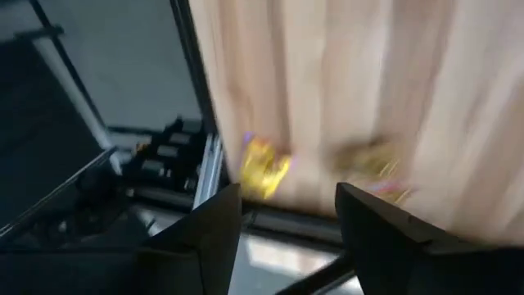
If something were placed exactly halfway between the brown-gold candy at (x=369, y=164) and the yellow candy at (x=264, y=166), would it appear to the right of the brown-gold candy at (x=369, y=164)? no
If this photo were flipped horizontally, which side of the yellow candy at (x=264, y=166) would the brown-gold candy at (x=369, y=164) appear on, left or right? left
